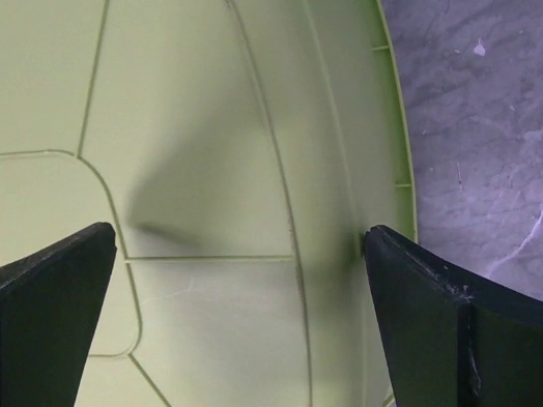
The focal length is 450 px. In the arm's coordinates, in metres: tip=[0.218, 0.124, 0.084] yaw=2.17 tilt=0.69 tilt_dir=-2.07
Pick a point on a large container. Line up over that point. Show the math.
Large container: pixel (76, 78)
Going straight down, the gripper lands at: (239, 233)
Error right in the picture ≈ -0.055 m
Error up in the picture ≈ 0.049 m
Picture right, in the arm's axes = (cos(yaw), sin(yaw)) = (cos(2.17), sin(2.17)) = (-0.564, 0.826)
Picture up, in the arm's axes = (-sin(yaw), cos(yaw)) = (-0.826, -0.564)
Move = error right × picture right + error up × picture up = -0.055 × (-0.564, 0.826) + 0.049 × (-0.826, -0.564) = (-0.009, -0.073) m
New position = tip + move = (0.218, 0.124) + (-0.009, -0.073) = (0.209, 0.051) m
Length of the move = √((-0.009)² + (-0.073)²) = 0.074 m
Lined up already (within 0.02 m)? 0.074 ≥ 0.02, so no
